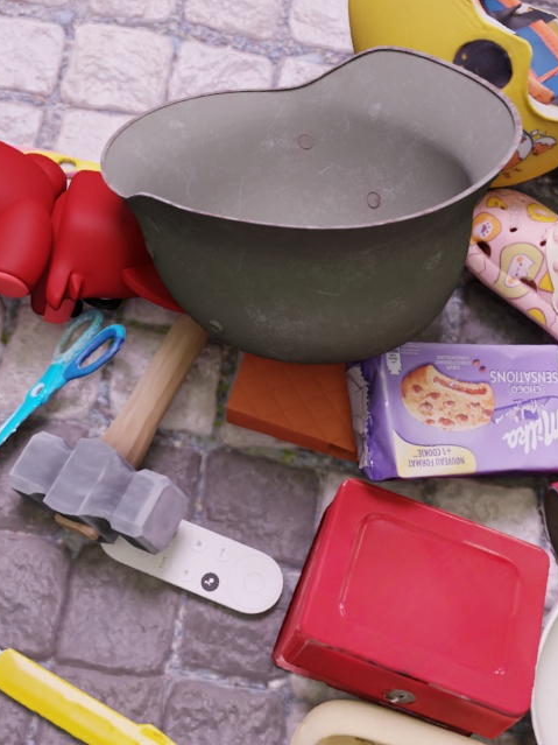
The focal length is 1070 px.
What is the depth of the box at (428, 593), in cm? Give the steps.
Edge pixels: (302, 568), (537, 656)
Real span: about 16.6 cm
Span in the image = sqrt((537 - 302)^2 + (656 - 568)^2) = 251 px
Depth = focal length * real span / span in the image = 1070 * 16.6 / 251 = 70.8 cm
